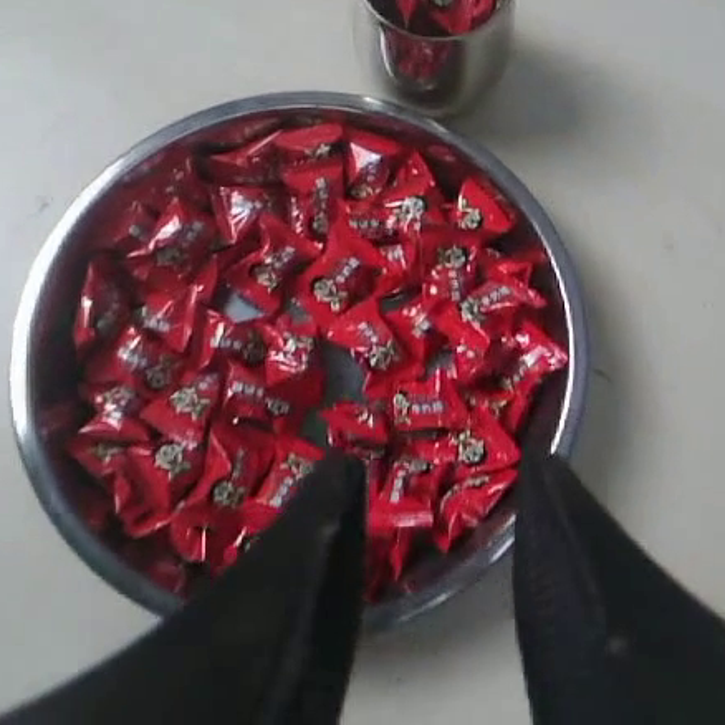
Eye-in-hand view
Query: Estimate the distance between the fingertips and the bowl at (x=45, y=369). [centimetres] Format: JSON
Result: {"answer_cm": 27.1}
